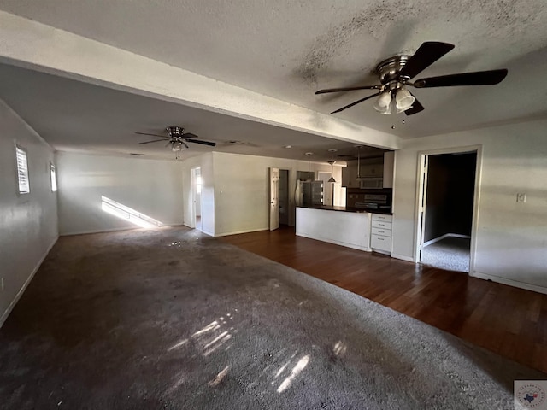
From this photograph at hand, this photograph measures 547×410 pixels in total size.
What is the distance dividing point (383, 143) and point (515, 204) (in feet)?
6.49

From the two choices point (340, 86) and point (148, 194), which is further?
point (148, 194)

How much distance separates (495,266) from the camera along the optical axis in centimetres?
341

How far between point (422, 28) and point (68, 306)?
4.11 m

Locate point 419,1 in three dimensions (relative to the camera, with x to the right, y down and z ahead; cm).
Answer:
(76, -107, 122)

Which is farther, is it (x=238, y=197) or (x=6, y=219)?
(x=238, y=197)

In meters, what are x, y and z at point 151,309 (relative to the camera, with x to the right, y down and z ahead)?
(-1.35, 1.16, 2.59)

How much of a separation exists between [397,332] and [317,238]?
3.76 metres

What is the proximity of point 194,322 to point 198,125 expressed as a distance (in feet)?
8.85

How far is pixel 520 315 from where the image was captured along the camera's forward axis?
2506 mm

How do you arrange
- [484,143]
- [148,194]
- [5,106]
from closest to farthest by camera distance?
[5,106] < [484,143] < [148,194]

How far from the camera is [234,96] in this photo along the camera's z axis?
7.33 ft

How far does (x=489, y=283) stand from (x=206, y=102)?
442 centimetres

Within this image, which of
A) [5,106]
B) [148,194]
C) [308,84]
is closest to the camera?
[308,84]

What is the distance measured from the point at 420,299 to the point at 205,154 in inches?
229

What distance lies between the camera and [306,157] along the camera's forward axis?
7.36 m

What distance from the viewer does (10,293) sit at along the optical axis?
255 cm

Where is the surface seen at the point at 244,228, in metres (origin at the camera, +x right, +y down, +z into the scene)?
(-0.88, 0.70, 6.92)

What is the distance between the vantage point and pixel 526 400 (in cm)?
150

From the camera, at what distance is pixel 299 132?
3836mm

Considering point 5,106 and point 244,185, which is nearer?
point 5,106

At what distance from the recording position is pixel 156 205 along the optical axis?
7.68 m

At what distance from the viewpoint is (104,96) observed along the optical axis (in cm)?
240
